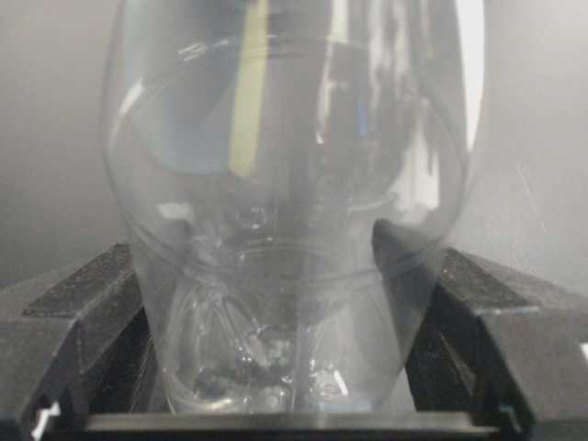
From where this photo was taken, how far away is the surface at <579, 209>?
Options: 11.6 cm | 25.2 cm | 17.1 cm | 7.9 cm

17.1 cm

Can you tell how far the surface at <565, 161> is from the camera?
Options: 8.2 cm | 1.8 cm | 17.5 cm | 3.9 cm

17.5 cm

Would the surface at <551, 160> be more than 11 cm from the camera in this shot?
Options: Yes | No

Yes

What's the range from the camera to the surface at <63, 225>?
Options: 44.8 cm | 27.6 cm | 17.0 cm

17.0 cm

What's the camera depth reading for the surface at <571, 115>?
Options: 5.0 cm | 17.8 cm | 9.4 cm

17.8 cm

